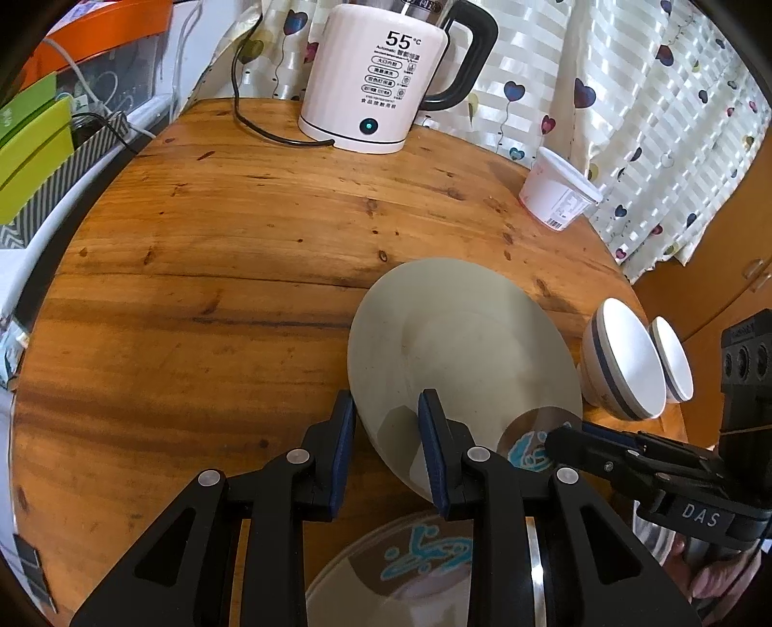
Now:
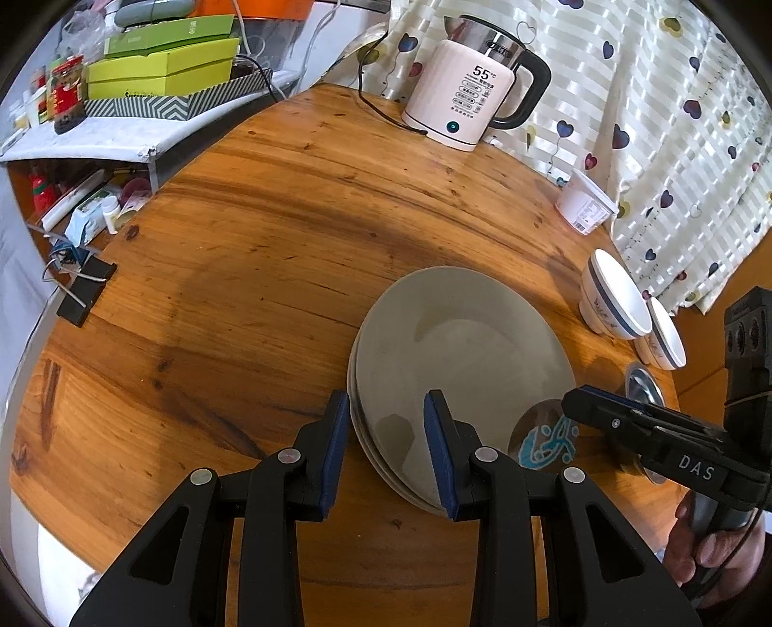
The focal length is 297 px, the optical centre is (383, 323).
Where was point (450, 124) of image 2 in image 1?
[364, 123]
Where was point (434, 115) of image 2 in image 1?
[340, 115]
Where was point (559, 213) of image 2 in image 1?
[527, 210]
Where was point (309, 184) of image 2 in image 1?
[152, 355]
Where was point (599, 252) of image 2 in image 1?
[605, 311]
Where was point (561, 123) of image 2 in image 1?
[509, 85]
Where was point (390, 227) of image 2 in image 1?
[285, 408]
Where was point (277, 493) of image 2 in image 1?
on the gripper
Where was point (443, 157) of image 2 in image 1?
[360, 179]
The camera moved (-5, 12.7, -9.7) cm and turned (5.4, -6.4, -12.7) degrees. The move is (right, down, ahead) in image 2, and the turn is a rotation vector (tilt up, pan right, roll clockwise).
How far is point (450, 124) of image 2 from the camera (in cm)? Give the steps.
Match in image 1: (364, 123)
Lens distortion: too large to triangulate
Depth ~ 39.0 cm
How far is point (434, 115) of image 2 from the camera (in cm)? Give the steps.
Match in image 1: (340, 115)
Lens distortion: too large to triangulate
Depth ~ 38.6 cm
